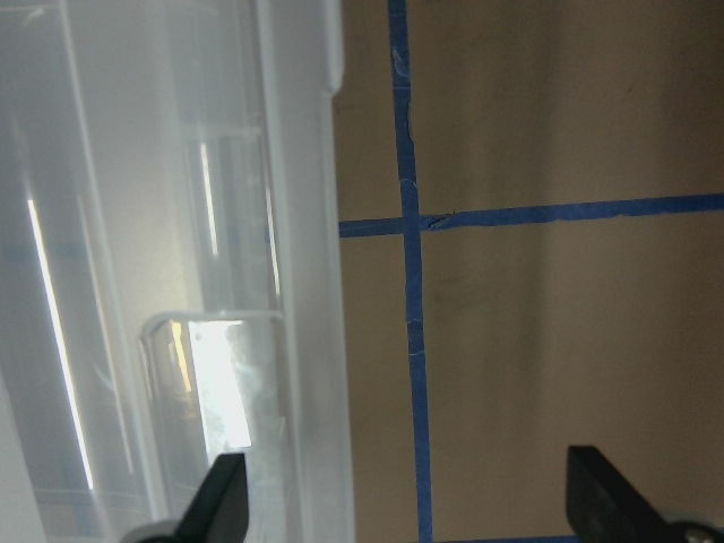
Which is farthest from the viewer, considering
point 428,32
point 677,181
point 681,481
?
point 681,481

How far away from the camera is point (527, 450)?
35.4 centimetres

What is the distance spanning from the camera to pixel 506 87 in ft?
0.944

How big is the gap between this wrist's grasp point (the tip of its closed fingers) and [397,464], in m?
0.212

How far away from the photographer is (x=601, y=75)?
0.285m

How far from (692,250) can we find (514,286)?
4.20 inches

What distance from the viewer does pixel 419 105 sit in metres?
0.291

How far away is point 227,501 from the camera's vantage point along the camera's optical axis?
12.6 cm

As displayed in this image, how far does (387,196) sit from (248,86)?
0.320ft

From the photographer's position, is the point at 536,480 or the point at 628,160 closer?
the point at 628,160

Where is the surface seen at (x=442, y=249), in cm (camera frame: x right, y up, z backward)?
(4.7, 1.3, -31.5)

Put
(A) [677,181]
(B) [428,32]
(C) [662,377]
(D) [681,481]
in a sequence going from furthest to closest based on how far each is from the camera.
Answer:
(D) [681,481] > (C) [662,377] > (A) [677,181] > (B) [428,32]

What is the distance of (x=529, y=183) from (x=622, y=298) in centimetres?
9.4

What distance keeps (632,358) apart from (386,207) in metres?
0.184

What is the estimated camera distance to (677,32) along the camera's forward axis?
0.912 ft

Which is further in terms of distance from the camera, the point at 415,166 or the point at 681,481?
the point at 681,481

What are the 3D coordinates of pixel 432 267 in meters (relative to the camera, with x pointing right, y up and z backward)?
(0.041, 0.002, -0.318)

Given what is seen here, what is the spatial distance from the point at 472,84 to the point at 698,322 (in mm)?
204

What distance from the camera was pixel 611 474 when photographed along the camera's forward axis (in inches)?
4.98

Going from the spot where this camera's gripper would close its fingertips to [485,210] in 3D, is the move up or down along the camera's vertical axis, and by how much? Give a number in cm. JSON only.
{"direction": "up", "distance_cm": 9.3}

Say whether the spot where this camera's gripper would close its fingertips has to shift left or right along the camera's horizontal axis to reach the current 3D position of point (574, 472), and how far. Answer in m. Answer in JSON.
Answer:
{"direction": "right", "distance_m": 0.044}

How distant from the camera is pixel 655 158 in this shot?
297 mm

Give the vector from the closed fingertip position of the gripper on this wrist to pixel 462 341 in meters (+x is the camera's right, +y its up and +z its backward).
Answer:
(0.050, 0.014, -0.172)

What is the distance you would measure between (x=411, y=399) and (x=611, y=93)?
21.7cm

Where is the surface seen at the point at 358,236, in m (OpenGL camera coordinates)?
(-0.004, 0.021, -0.313)

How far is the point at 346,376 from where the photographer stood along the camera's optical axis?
0.340m

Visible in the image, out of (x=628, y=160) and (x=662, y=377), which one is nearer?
(x=628, y=160)
